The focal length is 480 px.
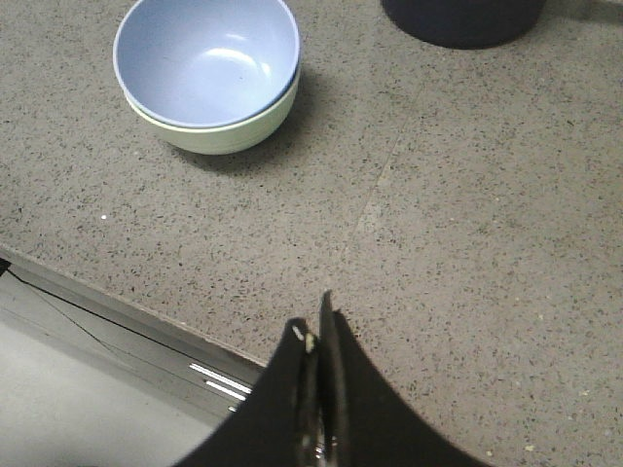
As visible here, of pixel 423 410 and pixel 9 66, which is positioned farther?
pixel 9 66

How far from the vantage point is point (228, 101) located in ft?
1.266

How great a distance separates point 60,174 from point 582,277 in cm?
38.6

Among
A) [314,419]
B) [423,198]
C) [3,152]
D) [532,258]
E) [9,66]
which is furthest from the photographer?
[9,66]

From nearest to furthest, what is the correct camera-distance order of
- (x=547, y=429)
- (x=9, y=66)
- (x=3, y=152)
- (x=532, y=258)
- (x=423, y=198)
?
(x=547, y=429) < (x=532, y=258) < (x=423, y=198) < (x=3, y=152) < (x=9, y=66)

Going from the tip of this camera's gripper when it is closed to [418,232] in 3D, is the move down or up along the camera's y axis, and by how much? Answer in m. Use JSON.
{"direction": "up", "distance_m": 0.026}

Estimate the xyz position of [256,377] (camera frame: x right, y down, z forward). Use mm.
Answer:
(-39, 102, 318)

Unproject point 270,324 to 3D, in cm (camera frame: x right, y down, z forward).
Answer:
(-2.9, 6.4, 30.3)

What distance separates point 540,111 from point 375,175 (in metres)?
0.147

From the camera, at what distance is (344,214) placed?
0.343m

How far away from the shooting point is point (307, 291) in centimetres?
31.3

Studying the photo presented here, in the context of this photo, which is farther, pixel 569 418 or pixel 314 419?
pixel 569 418

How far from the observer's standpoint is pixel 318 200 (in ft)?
1.153

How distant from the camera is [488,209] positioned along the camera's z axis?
0.338 metres

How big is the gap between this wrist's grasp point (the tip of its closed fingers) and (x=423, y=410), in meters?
0.181

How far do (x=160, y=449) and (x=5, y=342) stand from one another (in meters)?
0.438

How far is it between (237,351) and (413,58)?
0.294 m

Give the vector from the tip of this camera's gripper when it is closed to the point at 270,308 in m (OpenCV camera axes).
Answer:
(-0.030, 0.024, 0.191)

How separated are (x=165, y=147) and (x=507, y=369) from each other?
0.296 m

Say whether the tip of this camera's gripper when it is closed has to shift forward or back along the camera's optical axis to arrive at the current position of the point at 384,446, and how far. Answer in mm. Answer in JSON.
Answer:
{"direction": "back", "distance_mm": 52}

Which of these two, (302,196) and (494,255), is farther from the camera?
(302,196)

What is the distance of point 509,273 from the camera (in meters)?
0.311

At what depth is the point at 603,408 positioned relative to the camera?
266 mm

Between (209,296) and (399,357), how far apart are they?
0.128 meters

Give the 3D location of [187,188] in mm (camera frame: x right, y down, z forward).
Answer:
(-98, -27, 365)

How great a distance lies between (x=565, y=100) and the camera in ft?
1.277

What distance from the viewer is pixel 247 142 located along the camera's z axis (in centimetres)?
34.5
